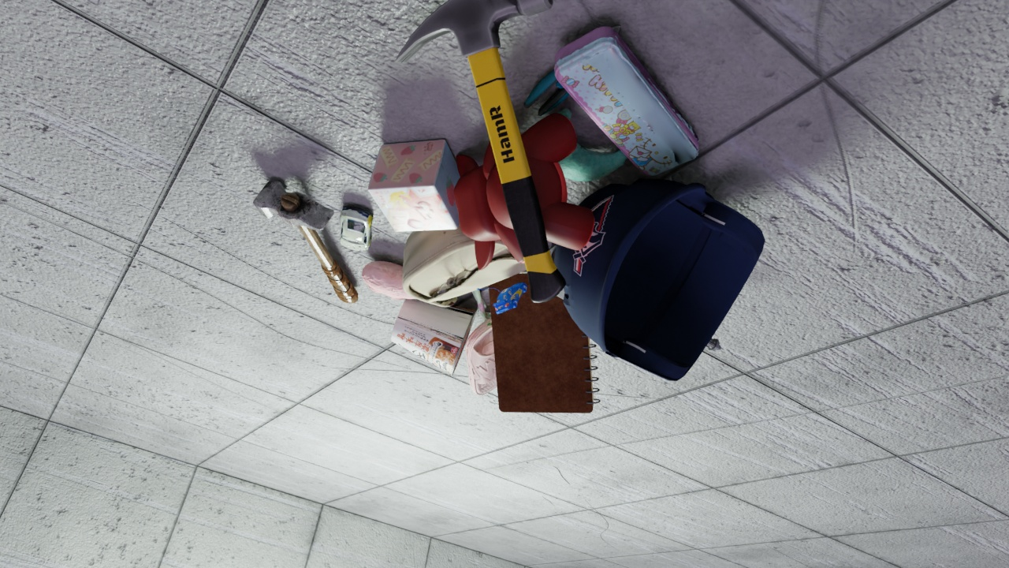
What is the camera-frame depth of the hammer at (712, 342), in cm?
106.7
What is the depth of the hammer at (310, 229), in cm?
115.3
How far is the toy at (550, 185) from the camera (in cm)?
86.3
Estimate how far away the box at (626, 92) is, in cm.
79.1
